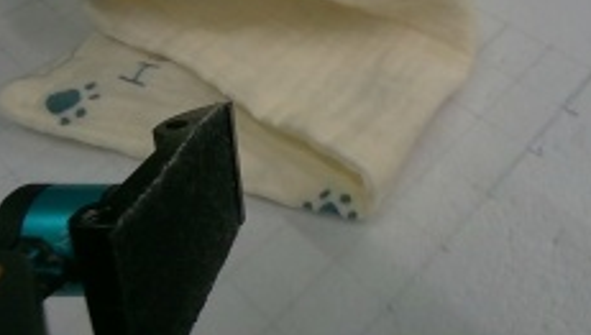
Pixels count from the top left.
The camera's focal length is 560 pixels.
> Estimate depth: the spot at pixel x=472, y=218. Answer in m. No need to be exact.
0.16 m, roughly.
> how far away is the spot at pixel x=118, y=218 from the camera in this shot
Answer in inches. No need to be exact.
Somewhere near 3 in.
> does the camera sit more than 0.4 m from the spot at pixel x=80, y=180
no
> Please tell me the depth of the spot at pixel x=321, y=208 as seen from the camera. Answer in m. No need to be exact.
It's 0.17 m away.
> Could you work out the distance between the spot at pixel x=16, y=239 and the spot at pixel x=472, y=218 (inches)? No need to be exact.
I'd say 5 in.
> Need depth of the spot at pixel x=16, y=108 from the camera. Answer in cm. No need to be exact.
Depth: 20 cm.
